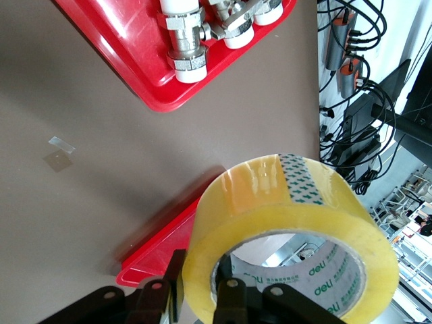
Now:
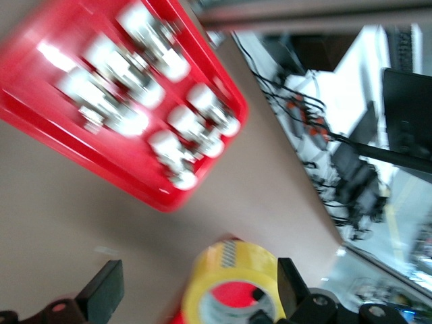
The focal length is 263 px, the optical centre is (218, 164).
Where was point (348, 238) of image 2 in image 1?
hidden
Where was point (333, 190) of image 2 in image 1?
[335, 149]
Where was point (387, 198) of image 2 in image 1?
[376, 173]
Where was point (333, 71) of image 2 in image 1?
out of view
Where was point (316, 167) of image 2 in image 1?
[331, 116]
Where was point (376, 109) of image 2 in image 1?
[408, 71]
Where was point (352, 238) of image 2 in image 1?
hidden
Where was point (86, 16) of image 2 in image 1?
out of view
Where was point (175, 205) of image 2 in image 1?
[169, 105]
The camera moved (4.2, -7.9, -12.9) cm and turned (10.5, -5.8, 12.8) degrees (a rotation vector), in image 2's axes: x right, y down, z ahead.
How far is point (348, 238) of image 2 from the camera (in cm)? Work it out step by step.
In image 1: hidden, so can't triangulate
Estimated depth ≈ 112.9 cm
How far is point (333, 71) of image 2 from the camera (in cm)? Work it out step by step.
In image 1: out of view, so can't triangulate
Estimated depth ≈ 55.3 cm
